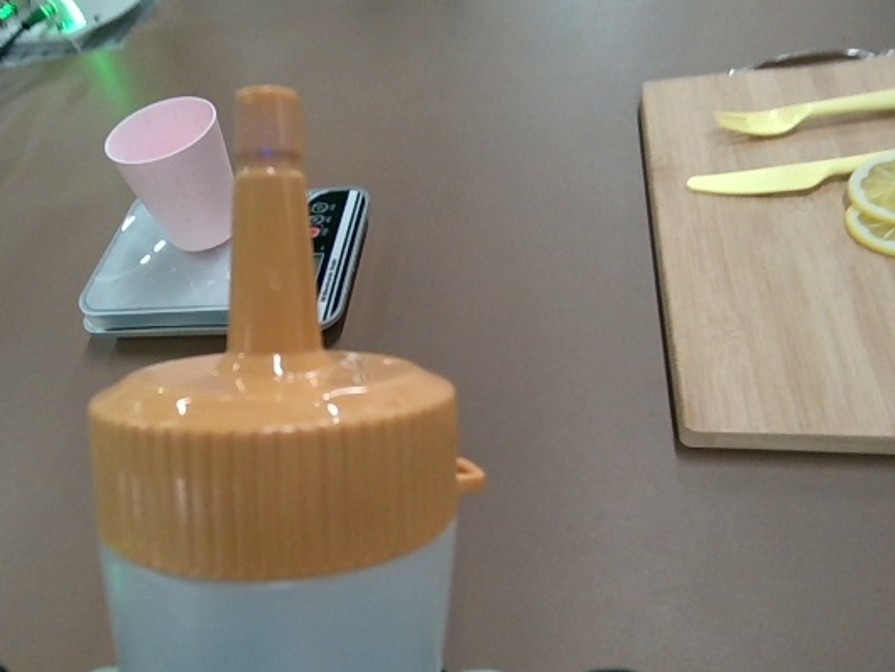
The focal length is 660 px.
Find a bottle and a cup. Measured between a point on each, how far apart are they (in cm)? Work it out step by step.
Bottle: at (281, 478), depth ≈ 8.6 cm
Cup: at (154, 139), depth ≈ 45.3 cm
Gap across the image ≈ 23.2 cm
Depth gap = 45.3 - 8.6 = 36.7 cm
Distance = sqrt(gap across the image^2 + depth gap^2) = sqrt(23.2^2 + 36.7^2) = 43.4 cm
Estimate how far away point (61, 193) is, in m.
0.645
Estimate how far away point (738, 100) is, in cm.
46.7
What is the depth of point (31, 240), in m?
0.605
